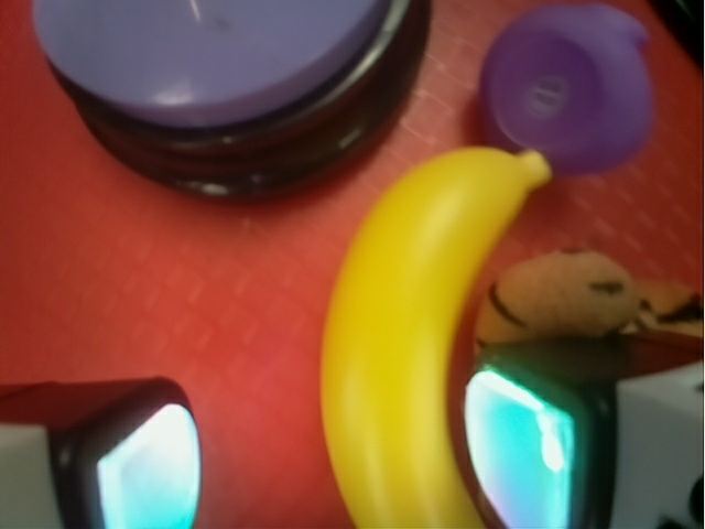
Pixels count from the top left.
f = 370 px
> From the camera's point of view, is the spot at pixel column 261, row 56 or the spot at pixel column 684, row 256 farther away?
I think the spot at pixel column 684, row 256.
> How far is the spot at pixel column 261, row 56 to the spot at pixel column 24, row 220?
The distance is about 81mm.
> Give me the range from the camera to the spot at pixel column 255, row 392.
The spot at pixel column 255, row 392 sits about 85mm away.
> How far away does the spot at pixel column 698, row 191 sit from the point where this was shot?
It's roughly 82mm from the lens.
> how far the spot at pixel column 698, row 191 from the spot at pixel column 255, row 392
Around 122mm.
> Depth reading at the spot at pixel column 236, row 166?
Estimated at 72mm.
> Compute the depth of the spot at pixel column 358, row 508 in camera coordinates.
That's 63mm.
> Find the distance between the spot at pixel column 358, row 508 and the spot at pixel column 684, row 256.
Straight line: 96mm.
